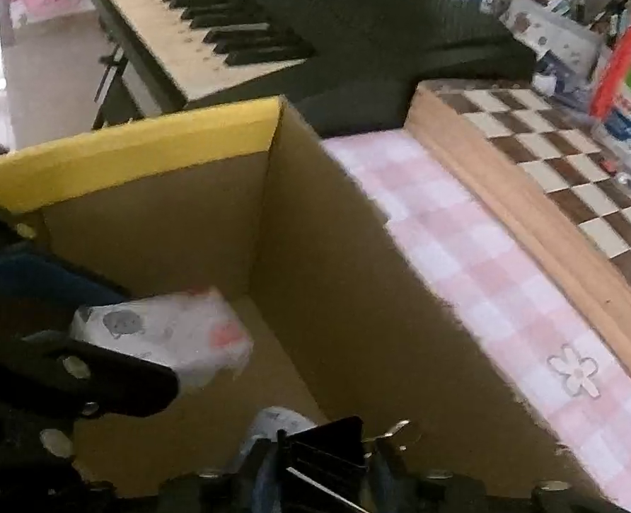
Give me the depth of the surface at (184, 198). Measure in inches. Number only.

8.0

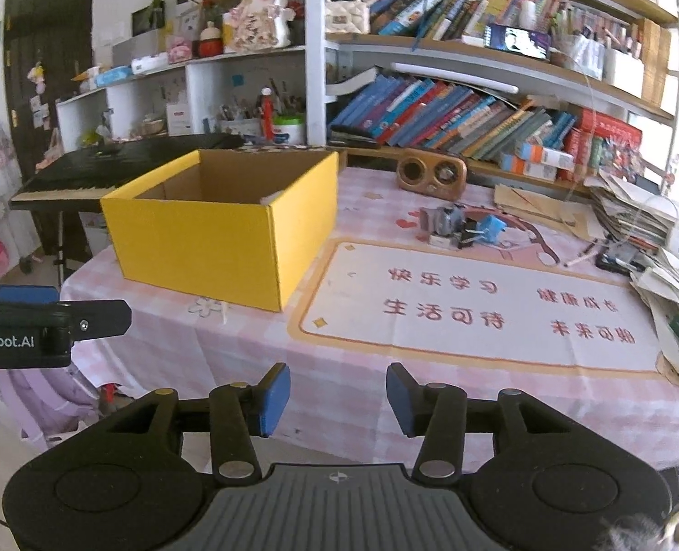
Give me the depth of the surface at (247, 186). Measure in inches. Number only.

19.9

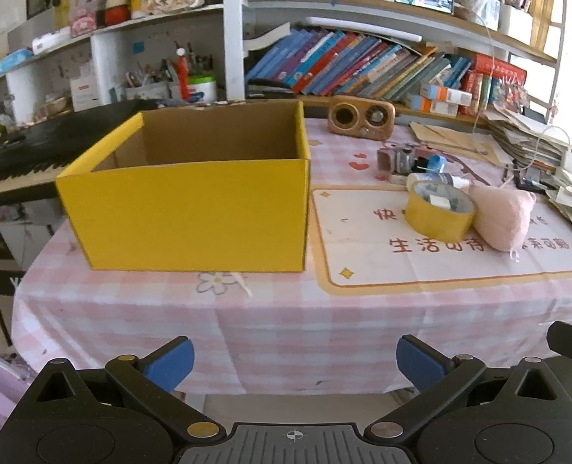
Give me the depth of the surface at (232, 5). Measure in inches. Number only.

22.5

